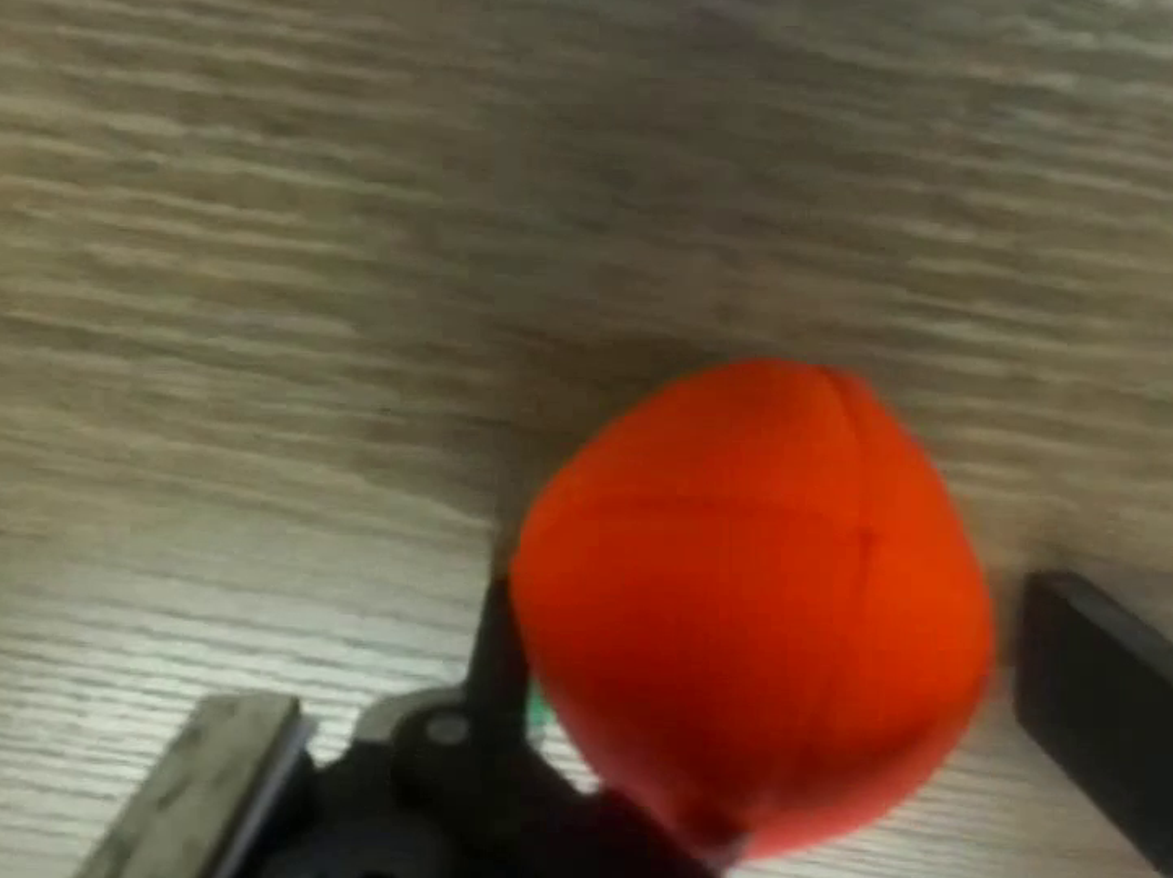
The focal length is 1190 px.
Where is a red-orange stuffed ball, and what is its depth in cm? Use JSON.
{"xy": [763, 589], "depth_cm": 11.9}
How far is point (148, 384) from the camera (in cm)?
14.9
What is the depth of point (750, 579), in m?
0.120
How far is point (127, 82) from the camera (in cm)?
13.1
